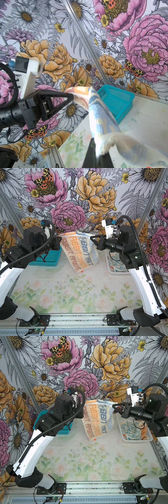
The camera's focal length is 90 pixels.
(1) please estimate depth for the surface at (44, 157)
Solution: about 80.4 cm
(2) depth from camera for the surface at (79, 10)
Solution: about 69.6 cm
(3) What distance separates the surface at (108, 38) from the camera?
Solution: about 64.0 cm
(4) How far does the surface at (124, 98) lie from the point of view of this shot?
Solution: about 72.1 cm
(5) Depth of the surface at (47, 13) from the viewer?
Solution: about 68.4 cm
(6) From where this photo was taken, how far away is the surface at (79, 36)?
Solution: about 80.2 cm
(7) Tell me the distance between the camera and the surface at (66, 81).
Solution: about 80.5 cm
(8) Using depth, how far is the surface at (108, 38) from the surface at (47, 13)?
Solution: about 42.5 cm
